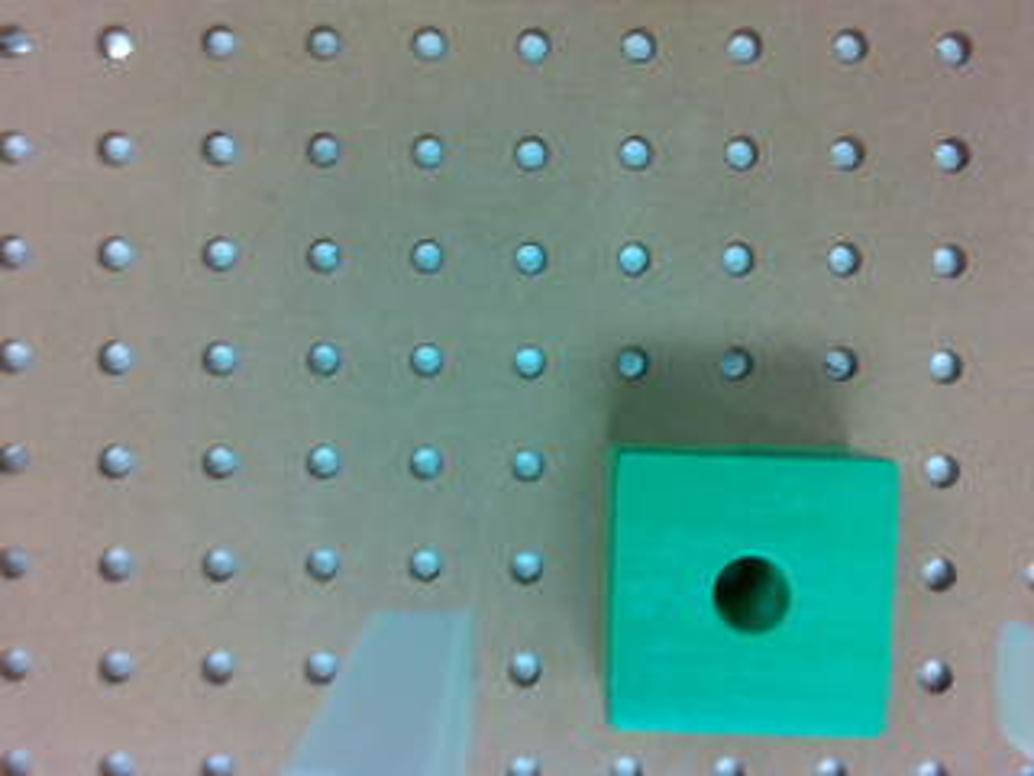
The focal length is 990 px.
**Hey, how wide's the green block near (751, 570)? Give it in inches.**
2.3 in

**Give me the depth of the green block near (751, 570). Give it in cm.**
23.4 cm

